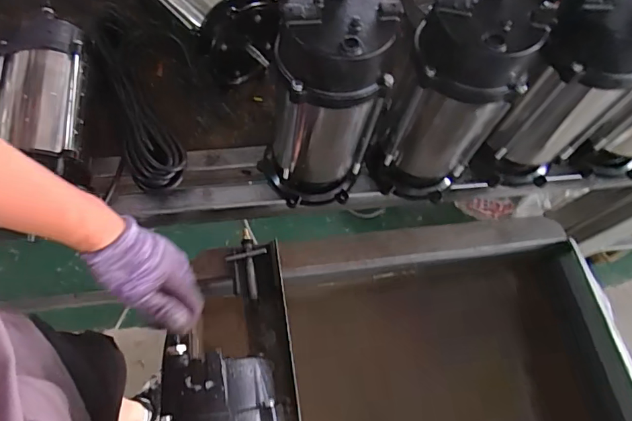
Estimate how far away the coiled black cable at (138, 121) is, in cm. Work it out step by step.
Endpoints: (97, 20), (175, 189)
True span ≈ 29.0 cm
Span in pixels = √((175 − 97)² + (189 − 20)²) = 186 px
Focal length ≈ 450 px
Distance from the camera = focal length × true span ÷ span in pixels = 450 × 29.0 ÷ 186 = 70.2 cm
